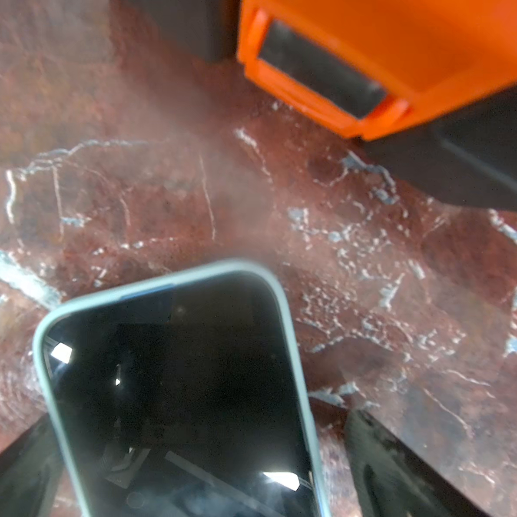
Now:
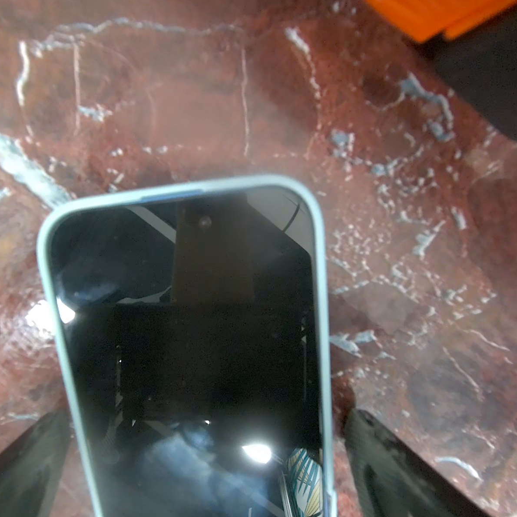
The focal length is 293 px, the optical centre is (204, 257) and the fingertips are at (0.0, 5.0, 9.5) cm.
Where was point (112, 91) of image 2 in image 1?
[89, 201]
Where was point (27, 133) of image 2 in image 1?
[18, 245]
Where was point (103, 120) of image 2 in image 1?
[84, 225]
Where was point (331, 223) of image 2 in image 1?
[298, 289]
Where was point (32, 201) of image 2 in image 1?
[27, 303]
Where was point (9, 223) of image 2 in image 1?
[8, 324]
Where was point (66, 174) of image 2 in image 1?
[55, 276]
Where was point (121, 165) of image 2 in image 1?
[103, 262]
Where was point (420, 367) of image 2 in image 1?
[406, 411]
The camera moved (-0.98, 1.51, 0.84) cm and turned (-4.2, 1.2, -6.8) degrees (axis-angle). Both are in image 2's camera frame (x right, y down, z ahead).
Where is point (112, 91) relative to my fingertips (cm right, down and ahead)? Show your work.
In image 1: (89, 201)
Lens distortion: small, but non-square pixels can throw off triangulation
Estimated depth ≈ 8.0 cm
Right of the camera ≈ -2.5 cm
Down from the camera ≈ -4.2 cm
From the fingertips = (right, down, depth) - fingertips = (-2.5, -4.2, 8.0) - (0.0, 5.0, 9.5) = (-2.5, -9.2, -1.5) cm
Between the fingers? no
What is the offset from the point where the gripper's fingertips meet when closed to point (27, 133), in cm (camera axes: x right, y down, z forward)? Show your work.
In image 1: (18, 245)
Lens distortion: small, but non-square pixels can throw off triangulation
Estimated depth ≈ 8.2 cm
Right of the camera ≈ -4.9 cm
Down from the camera ≈ -3.3 cm
From the fingertips = (right, down, depth) - fingertips = (-4.9, -3.3, 8.2) - (0.0, 5.0, 9.5) = (-4.9, -8.3, -1.3) cm
Between the fingers? no
